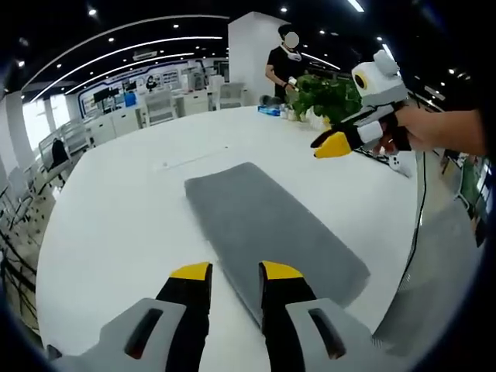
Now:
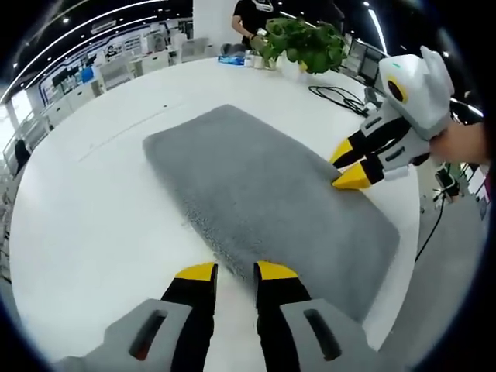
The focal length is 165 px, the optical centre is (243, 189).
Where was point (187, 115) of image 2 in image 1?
[244, 156]
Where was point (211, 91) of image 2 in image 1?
[259, 139]
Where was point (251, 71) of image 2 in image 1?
[285, 123]
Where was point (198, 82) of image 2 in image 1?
[246, 130]
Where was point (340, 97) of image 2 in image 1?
hidden
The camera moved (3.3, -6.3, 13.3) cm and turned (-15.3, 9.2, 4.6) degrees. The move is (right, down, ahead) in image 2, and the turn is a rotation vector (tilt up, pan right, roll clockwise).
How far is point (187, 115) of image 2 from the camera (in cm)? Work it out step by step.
Same point in image 1: (244, 156)
Lens distortion: too large to triangulate
Estimated depth ≈ 30.1 cm
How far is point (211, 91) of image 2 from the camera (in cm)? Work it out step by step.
Same point in image 1: (259, 139)
Lens distortion: too large to triangulate
Estimated depth ≈ 39.0 cm
